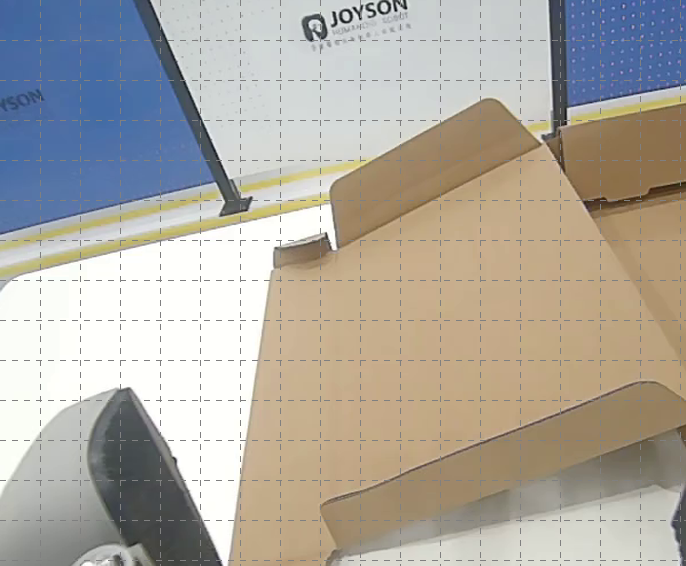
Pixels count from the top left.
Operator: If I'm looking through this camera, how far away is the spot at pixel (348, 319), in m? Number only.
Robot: 0.43
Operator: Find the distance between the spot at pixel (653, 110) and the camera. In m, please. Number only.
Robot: 0.46
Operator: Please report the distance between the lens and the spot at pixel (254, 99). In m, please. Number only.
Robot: 2.54
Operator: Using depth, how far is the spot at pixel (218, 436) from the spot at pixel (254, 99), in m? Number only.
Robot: 2.32
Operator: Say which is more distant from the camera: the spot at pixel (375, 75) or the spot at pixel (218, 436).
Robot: spot at pixel (375, 75)
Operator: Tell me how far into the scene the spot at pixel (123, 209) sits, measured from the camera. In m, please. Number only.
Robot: 2.89
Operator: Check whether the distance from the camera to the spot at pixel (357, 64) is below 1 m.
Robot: no
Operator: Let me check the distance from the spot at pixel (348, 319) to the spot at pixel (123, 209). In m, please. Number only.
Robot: 2.70
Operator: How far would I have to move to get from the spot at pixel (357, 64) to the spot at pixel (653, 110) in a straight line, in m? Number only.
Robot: 2.11
